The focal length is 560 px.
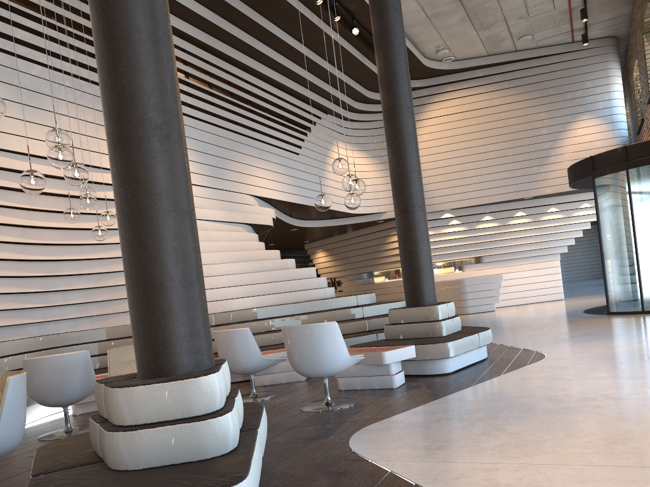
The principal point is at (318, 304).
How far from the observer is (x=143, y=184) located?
2585 millimetres

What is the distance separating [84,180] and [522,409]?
3.51 meters

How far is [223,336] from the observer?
566 cm

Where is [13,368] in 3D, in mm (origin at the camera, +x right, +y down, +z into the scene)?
(-3521, 749, 6463)

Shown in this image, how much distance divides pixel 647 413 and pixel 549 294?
12671 millimetres

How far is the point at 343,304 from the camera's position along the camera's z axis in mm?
8475

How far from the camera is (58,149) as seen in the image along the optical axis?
149 inches

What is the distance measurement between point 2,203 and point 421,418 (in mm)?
4844

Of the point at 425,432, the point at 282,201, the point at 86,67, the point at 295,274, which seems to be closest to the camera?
the point at 425,432

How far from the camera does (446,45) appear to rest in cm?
1248

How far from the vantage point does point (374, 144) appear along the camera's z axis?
14.4 m

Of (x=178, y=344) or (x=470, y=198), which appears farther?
(x=470, y=198)

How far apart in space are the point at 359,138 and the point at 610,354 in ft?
32.7

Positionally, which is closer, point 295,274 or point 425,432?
point 425,432

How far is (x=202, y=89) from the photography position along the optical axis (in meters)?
9.02

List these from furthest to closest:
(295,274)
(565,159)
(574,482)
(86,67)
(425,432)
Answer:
(565,159)
(295,274)
(86,67)
(425,432)
(574,482)

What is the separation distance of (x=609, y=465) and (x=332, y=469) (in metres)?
1.43

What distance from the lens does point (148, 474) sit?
2.32 m

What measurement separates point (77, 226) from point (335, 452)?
4865 millimetres

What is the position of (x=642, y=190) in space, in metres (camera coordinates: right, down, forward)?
(5.23, -1.83, 9.04)

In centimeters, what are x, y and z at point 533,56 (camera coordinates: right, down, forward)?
(510, -589, 1328)

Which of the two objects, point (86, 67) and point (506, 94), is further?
point (506, 94)

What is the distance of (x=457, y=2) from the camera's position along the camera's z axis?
1058 cm
